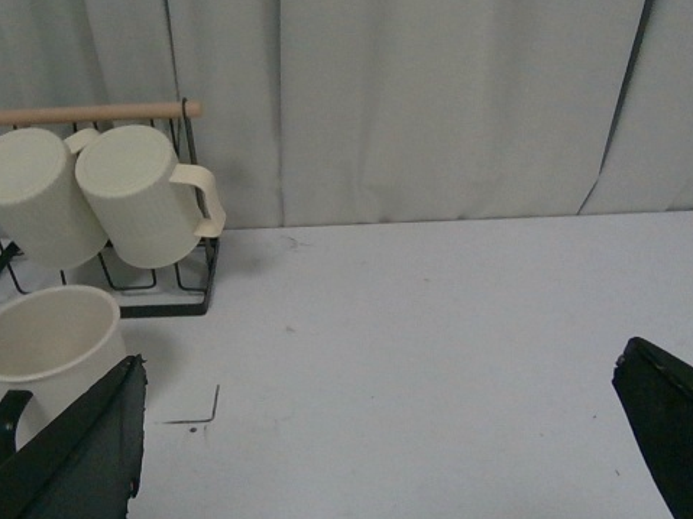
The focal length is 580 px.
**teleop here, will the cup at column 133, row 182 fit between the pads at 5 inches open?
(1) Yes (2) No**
1

